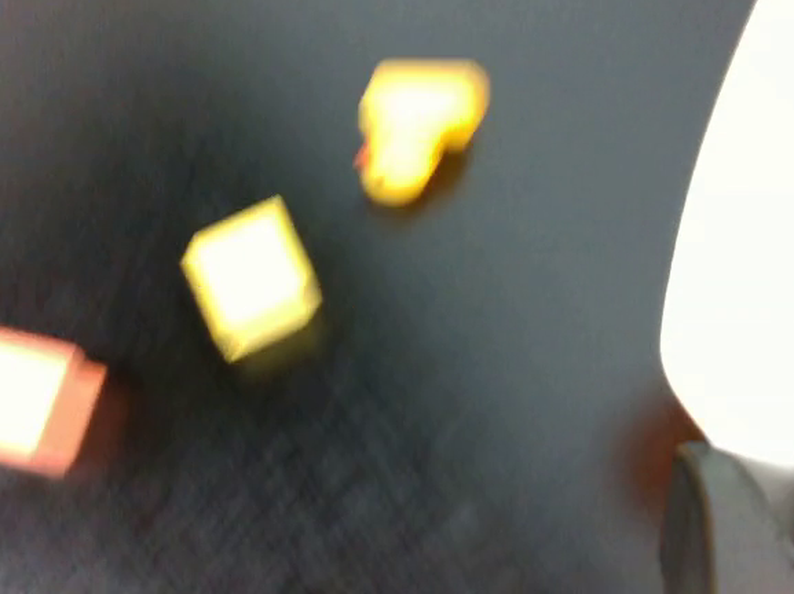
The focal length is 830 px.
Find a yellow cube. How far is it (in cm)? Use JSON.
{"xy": [245, 264], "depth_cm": 33.7}
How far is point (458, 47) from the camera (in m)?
0.396
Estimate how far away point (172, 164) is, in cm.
37.1
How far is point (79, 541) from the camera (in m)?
0.317
